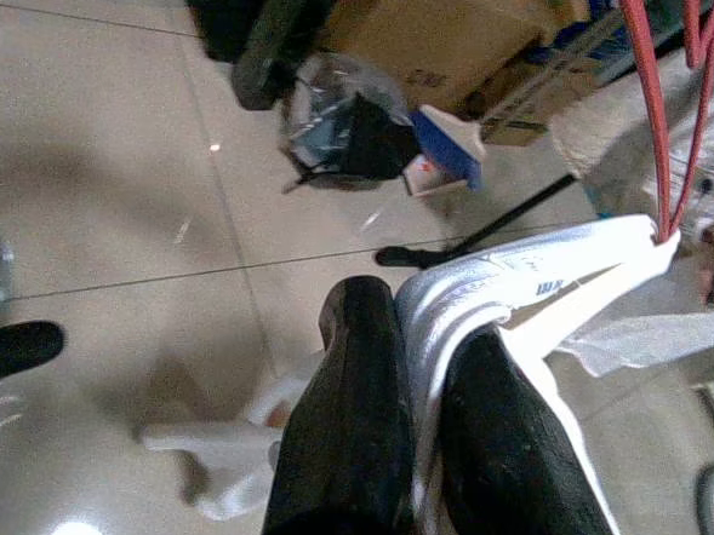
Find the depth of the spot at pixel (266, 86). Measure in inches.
The depth is 39.8 inches.
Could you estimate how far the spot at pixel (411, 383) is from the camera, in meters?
I'd estimate 0.070 meters.
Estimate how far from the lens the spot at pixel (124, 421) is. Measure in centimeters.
Around 71.8 centimeters.
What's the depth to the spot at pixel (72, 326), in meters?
I'd estimate 0.738 meters.
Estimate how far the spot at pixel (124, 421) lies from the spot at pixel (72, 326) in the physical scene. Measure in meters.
Straight line: 0.164 meters.
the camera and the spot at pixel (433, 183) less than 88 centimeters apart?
nope
